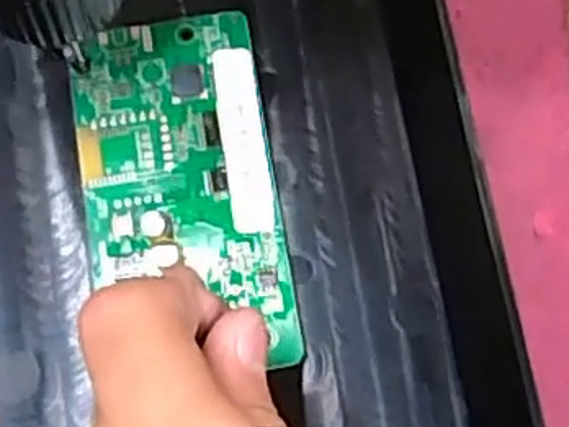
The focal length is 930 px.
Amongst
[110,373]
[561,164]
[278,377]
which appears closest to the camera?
[110,373]

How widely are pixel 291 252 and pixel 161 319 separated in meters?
0.079

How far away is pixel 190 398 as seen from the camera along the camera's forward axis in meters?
0.151

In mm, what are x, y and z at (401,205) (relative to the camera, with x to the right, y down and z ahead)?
(31, -2, 245)

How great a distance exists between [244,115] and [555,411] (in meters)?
0.109

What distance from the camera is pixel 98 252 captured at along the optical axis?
0.236 meters

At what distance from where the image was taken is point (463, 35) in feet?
0.853

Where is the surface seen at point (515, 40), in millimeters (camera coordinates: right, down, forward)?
(65, -49, 260)

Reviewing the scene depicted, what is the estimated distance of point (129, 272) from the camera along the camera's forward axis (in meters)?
0.231

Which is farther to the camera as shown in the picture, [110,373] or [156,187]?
[156,187]

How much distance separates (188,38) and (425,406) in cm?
11.4

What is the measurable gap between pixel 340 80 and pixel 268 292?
0.063 m

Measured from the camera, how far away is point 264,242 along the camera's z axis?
0.234 meters

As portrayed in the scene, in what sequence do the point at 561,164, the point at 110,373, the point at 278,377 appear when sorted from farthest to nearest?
the point at 561,164 → the point at 278,377 → the point at 110,373

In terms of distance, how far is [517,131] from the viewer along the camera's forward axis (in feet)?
0.830

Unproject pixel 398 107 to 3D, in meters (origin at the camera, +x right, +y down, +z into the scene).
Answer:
(0.031, -0.029, 0.252)

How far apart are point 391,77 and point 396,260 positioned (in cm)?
5.1

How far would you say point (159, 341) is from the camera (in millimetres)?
161

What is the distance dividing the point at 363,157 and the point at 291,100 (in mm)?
25

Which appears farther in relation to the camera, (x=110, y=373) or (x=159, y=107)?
(x=159, y=107)

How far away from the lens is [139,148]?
0.794 ft

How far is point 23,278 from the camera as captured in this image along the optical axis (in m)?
0.240
